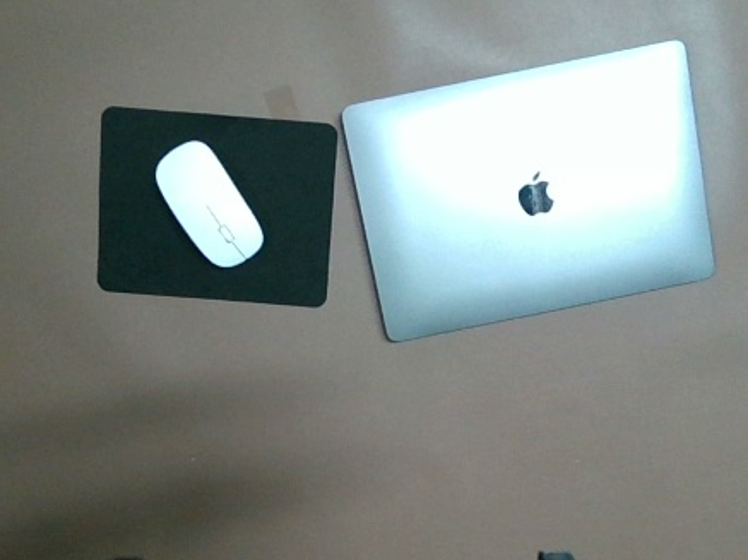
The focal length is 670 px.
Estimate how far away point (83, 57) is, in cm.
56.9
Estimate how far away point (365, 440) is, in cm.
62.2
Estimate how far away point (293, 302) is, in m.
0.60
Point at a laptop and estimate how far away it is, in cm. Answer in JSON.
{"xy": [536, 190], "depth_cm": 58.7}
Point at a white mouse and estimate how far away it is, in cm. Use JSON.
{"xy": [197, 187], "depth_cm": 56.5}
